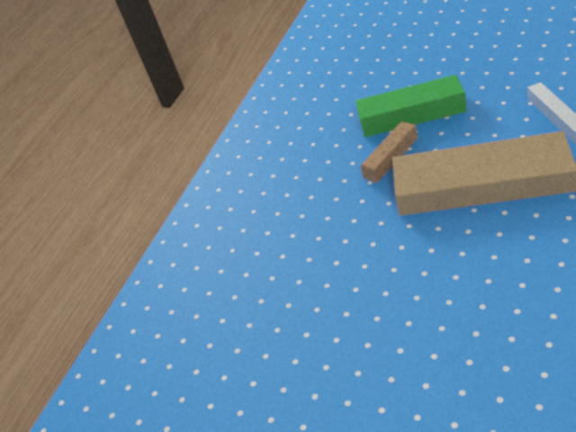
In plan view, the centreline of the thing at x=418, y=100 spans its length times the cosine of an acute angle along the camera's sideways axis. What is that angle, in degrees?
5 degrees.
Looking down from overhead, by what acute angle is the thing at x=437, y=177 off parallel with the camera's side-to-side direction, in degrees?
3 degrees.
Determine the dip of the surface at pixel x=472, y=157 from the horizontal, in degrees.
0 degrees.
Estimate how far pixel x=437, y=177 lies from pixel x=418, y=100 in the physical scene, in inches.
4 in.
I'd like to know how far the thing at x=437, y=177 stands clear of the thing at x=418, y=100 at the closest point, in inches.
2 in.
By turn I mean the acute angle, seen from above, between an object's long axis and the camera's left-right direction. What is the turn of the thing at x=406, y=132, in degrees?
51 degrees.
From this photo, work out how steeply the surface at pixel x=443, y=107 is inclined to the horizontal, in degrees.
90 degrees.
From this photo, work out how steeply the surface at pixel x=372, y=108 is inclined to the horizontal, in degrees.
0 degrees.
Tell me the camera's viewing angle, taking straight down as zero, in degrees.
48 degrees.
